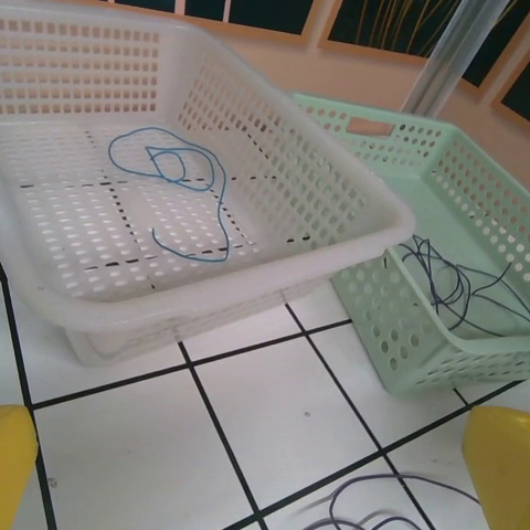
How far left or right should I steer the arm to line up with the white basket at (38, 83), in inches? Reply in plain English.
The side offset from the fingertips to the white basket at (38, 83) works out to 7.7in to the left.
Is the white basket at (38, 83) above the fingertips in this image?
Yes.
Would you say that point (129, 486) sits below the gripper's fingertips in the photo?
Yes.
